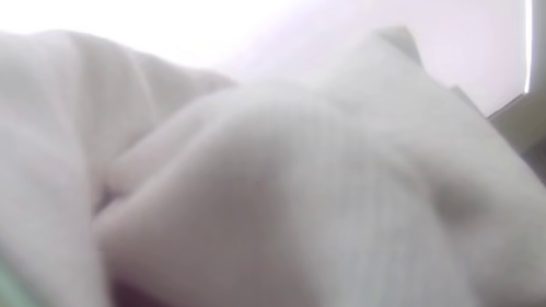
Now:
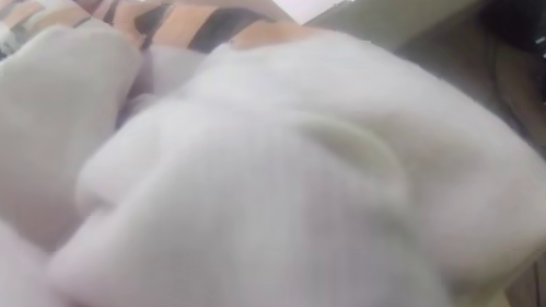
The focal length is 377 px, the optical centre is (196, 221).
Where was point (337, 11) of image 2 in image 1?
[512, 106]
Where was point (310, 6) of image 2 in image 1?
[493, 102]
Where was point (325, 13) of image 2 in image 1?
[504, 108]
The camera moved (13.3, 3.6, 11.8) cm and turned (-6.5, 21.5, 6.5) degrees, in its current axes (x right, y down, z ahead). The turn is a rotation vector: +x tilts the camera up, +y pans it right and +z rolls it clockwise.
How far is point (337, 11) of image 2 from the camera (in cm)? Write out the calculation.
Same point in image 1: (512, 106)
Lens distortion: too large to triangulate
Depth by eye ≈ 71.7 cm
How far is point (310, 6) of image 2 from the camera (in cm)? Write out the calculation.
Same point in image 1: (493, 102)
Lens distortion: too large to triangulate
Depth by eye ≈ 67.0 cm
